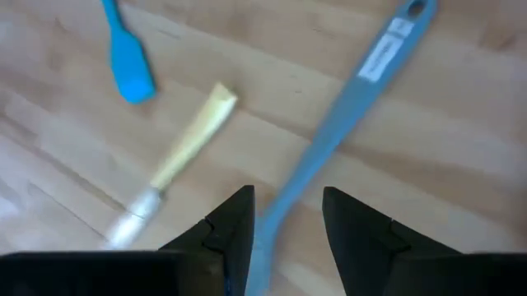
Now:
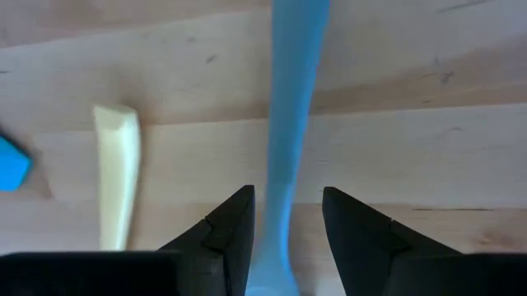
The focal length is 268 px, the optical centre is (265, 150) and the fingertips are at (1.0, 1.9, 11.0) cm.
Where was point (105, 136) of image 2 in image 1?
[214, 101]
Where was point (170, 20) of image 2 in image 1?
[287, 60]
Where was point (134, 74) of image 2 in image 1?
[249, 76]
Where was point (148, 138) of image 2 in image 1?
[233, 115]
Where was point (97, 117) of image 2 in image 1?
[216, 88]
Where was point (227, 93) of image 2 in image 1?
[295, 114]
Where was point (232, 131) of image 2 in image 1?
[287, 138]
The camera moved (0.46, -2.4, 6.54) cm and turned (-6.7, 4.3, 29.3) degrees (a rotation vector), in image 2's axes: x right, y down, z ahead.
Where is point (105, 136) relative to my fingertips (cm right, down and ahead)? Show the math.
Same point in image 1: (214, 101)
Lens distortion: small
With the camera's turn undone = (214, 101) rotated by (6.7, -4.3, -29.3) degrees = (166, 106)
Shift in x = 166 − 105 = 61 px
Pixels from centre = 166 − 265 = -99 px
Depth = (focal length × move right − pixels from centre × move ahead) ÷ shift = (268 × 0.46 − (-99) × 6.54) ÷ 61 = (123.28 − (-647.46)) ÷ 61 = 770.74 ÷ 61 = 12.6 cm
Right of the camera = (x − centre x) × depth ÷ focal length = (105 − 265) × 12.6 ÷ 268 = -7.5 cm
Down from the camera = (y − centre y) × depth ÷ focal length = (136 − 150) × 12.6 ÷ 268 = -0.7 cm
From the fingertips = (right, down, depth) − fingertips = (-7.5, -0.7, 12.6) − (1.0, 1.9, 11.0) = (-8.5, -2.6, 1.6) cm
Between the fingers? no
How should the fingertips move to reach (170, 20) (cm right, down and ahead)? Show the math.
Same point in image 1: (287, 60)
Lens distortion: small
With the camera's turn undone = (287, 60) rotated by (6.7, -4.3, -29.3) degrees = (211, 30)
Shift in x = 211 − 170 = 41 px
Pixels from centre = 211 − 265 = -54 px
Depth = (focal length × move right − pixels from centre × move ahead) ÷ shift = (268 × 0.46 − (-54) × 6.54) ÷ 41 = (123.28 − (-353.16)) ÷ 41 = 476.44 ÷ 41 = 11.6 cm
Right of the camera = (x − centre x) × depth ÷ focal length = (170 − 265) × 11.6 ÷ 268 = -4.1 cm
Down from the camera = (y − centre y) × depth ÷ focal length = (20 − 150) × 11.6 ÷ 268 = -5.6 cm
From the fingertips = (right, down, depth) − fingertips = (-4.1, -5.6, 11.6) − (1.0, 1.9, 11.0) = (-5.1, -7.5, 0.6) cm
Between the fingers? no
